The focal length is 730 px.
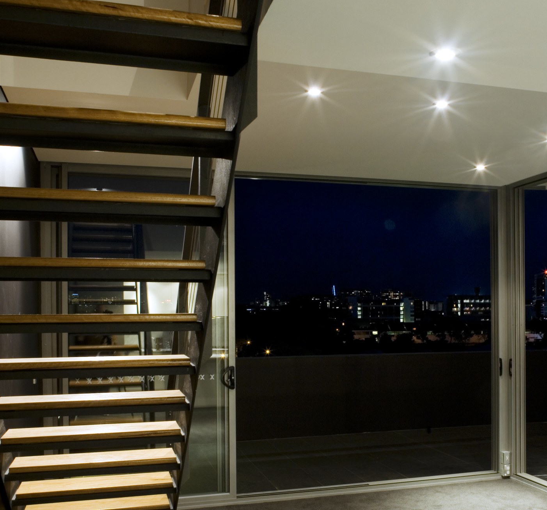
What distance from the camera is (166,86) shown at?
170 inches

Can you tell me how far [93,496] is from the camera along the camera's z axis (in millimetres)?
3612

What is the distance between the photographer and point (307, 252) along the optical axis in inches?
385

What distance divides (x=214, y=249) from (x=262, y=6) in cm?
96

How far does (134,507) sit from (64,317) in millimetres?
1940

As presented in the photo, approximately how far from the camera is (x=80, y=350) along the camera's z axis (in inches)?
231

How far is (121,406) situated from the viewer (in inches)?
110

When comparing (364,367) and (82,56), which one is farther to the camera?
(364,367)

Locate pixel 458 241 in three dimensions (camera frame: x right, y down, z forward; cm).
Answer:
(261, -19, 1006)

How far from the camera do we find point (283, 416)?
802 centimetres

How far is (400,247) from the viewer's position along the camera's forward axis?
9.85m

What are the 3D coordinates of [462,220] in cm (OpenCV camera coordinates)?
(272, -50, 1024)

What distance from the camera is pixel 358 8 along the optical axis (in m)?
2.28

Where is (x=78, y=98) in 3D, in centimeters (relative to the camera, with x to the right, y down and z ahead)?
(-112, -91, 431)

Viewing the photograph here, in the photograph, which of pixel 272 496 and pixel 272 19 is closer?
pixel 272 19

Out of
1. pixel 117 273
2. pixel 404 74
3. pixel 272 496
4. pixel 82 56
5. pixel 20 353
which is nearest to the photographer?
pixel 82 56

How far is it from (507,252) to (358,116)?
2.72 metres

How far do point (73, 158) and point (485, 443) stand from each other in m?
4.93

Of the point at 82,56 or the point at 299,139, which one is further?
the point at 299,139

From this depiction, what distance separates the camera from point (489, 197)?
653cm

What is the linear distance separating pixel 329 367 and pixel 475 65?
5.74 meters

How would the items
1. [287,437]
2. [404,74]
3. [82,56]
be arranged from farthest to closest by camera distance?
[287,437] → [404,74] → [82,56]

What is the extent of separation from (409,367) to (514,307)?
2.31 metres
